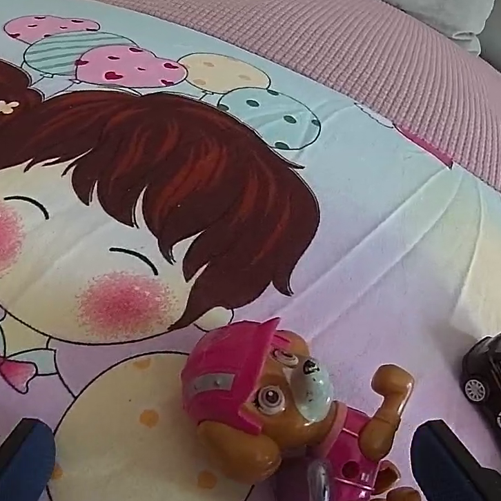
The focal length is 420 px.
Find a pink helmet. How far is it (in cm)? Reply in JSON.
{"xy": [222, 370], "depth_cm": 10.3}
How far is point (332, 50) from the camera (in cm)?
32.3
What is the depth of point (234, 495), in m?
0.115
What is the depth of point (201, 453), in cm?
12.0
